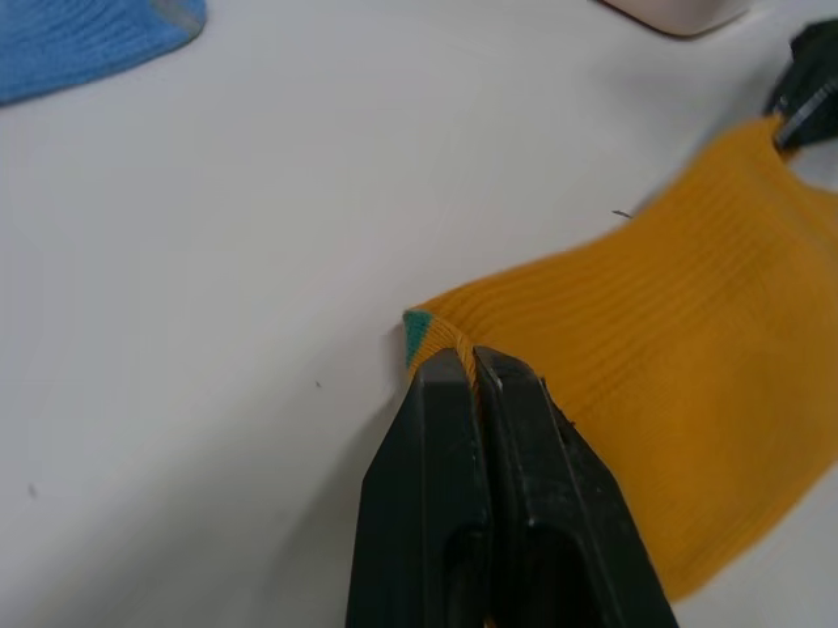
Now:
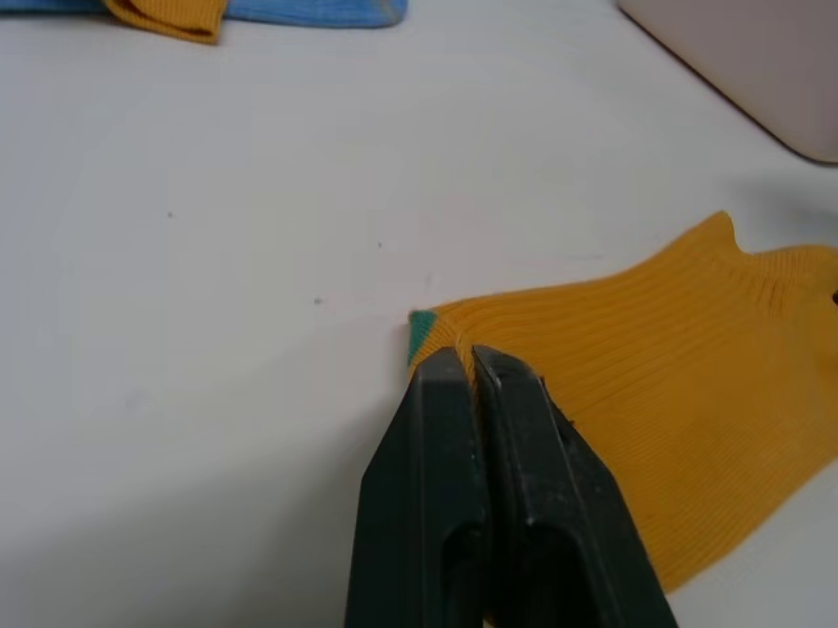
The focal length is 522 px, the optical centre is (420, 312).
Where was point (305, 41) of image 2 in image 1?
[97, 106]
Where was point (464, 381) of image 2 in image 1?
on the gripper
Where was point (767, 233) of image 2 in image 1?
[686, 156]
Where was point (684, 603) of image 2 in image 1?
out of view
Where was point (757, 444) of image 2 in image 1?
[801, 468]
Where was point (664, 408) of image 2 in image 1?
[708, 479]
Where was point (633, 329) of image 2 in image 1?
[639, 387]
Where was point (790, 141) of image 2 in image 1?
[660, 27]
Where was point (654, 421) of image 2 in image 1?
[706, 505]
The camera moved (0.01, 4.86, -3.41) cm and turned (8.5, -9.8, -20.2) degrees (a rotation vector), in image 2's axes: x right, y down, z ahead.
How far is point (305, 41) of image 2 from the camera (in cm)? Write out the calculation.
Same point in image 1: (97, 106)
Lens distortion: small
Without the rotation = (97, 106) rotated by (-8.5, 9.8, 20.2) degrees = (286, 130)
Shift in y = 130 − 41 = 89 px
Pixels from centre = 130 − 312 = -182 px
Depth = (focal length × move down − pixels from centre × move ahead) ÷ shift = (522 × 4.86 − (-182) × (-3.41)) ÷ 89 = (2536.92 − 620.62) ÷ 89 = 1916.3 ÷ 89 = 21.5 cm
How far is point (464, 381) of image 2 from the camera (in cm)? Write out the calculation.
Same point in image 1: it moves with the camera, so can't triangulate
Depth by eye ≈ 7.6 cm
